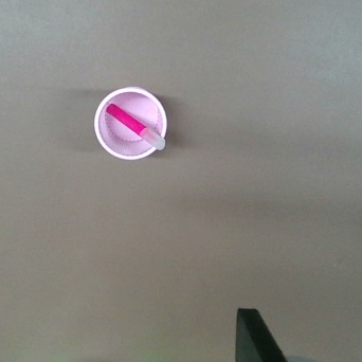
Per the wrist feed, pointing the jaws at the pink marker at <127, 120> needs a move up.
In gripper coordinates, the vertical delta from the gripper's pointing axis to the pink cup at <116, 144> is 7.3 cm up.
The image puts the pink marker at <127, 120> at a depth of 54.9 cm.
